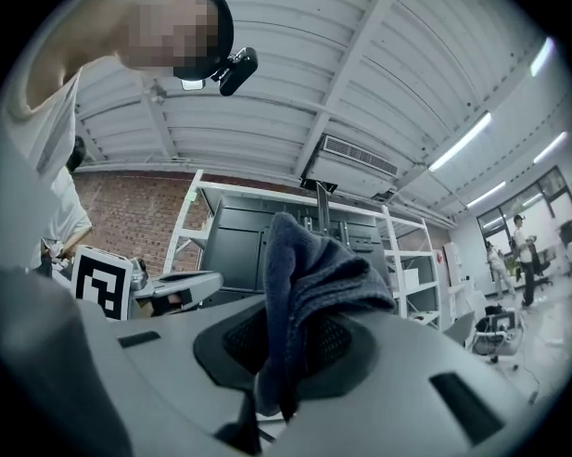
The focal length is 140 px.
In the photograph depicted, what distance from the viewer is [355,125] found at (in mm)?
1360

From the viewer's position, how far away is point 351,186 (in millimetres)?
2018

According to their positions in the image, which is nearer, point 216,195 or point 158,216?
point 216,195

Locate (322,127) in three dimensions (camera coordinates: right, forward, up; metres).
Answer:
(0.394, 1.316, 1.111)

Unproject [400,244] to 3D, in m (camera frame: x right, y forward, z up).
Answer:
(1.951, 1.997, -0.270)

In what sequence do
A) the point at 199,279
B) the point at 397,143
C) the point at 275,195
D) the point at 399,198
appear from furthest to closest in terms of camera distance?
the point at 399,198 > the point at 397,143 > the point at 275,195 > the point at 199,279

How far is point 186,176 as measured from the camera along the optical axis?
72.50 inches

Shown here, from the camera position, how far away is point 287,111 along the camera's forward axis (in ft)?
4.418

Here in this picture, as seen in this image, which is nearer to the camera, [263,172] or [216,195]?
[216,195]

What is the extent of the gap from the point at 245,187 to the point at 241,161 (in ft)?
4.184

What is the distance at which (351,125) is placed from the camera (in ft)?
4.564

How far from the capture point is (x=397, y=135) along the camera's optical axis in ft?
4.474

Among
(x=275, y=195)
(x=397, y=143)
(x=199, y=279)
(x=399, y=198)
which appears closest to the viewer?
(x=199, y=279)

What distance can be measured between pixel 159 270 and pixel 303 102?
7.822 ft

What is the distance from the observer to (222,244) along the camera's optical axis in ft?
2.371

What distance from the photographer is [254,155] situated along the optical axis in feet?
6.387

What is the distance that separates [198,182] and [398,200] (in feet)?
10.303

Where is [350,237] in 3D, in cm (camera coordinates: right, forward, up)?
(38.5, 78.5, -5.5)

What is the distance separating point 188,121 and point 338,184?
2304mm

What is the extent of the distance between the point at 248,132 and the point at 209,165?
0.767 meters

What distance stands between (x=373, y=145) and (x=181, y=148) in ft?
9.423

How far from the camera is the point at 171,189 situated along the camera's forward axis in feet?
5.594

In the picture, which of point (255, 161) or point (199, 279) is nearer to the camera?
point (199, 279)
